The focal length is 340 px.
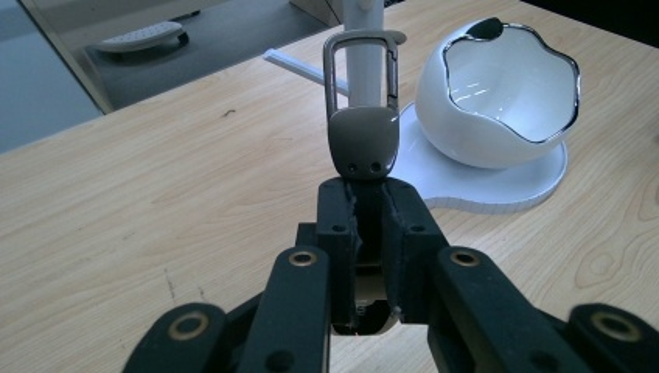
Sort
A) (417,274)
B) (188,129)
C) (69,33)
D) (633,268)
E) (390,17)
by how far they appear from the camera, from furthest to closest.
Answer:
1. (69,33)
2. (390,17)
3. (188,129)
4. (633,268)
5. (417,274)

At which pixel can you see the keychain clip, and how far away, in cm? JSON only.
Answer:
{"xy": [362, 129], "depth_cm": 11.3}

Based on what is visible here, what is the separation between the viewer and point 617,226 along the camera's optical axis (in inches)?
11.31

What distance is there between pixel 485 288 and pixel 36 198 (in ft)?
1.431

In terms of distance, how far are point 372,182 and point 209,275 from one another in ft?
0.691

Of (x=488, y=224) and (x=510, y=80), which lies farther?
(x=510, y=80)

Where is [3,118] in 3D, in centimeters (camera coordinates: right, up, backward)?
(-107.8, 22.5, -111.0)

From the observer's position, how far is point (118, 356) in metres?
0.241

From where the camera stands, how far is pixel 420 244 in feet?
0.261

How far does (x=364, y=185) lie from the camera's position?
0.117 metres

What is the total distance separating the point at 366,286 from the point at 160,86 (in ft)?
5.590

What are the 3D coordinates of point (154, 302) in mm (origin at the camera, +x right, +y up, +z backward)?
(-139, -92, -266)

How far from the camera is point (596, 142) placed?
0.350m

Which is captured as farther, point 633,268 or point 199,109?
point 199,109

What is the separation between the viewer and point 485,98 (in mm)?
343

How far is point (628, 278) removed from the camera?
25.7 cm

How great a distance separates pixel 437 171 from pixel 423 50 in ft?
0.812

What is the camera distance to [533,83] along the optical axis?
0.318m
